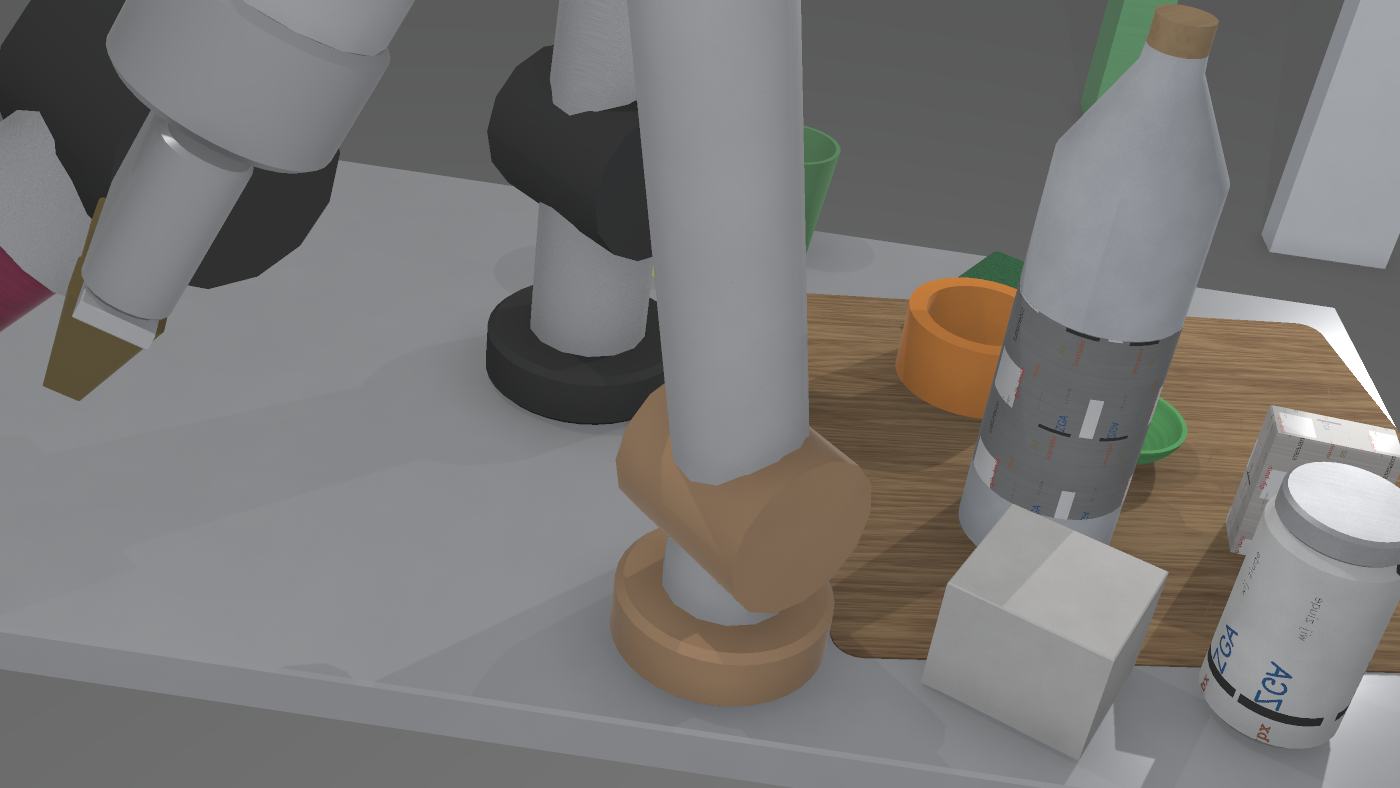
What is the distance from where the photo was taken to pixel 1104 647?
0.737 meters

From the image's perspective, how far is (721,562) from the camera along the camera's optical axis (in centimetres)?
71.6

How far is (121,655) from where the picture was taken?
75.7cm

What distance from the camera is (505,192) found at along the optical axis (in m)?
1.200

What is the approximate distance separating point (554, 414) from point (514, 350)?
0.149 feet

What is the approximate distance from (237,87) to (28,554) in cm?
45.7

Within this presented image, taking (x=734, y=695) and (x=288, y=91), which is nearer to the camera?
(x=288, y=91)

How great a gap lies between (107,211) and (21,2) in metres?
3.734

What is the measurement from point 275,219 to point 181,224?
180 mm

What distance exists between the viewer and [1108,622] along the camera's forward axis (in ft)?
2.469

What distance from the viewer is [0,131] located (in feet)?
1.983

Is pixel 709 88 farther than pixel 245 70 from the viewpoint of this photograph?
Yes

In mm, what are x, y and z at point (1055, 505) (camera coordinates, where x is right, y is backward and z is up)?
(193, -859, -61)

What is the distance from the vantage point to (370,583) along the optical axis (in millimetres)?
813

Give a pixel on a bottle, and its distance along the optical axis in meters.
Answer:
(1104,291), 0.788 meters

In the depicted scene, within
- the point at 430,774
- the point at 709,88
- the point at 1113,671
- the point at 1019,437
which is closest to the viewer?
the point at 709,88

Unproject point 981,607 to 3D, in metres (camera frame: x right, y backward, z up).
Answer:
(0.135, -0.758, -0.103)

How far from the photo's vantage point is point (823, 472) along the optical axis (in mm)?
715
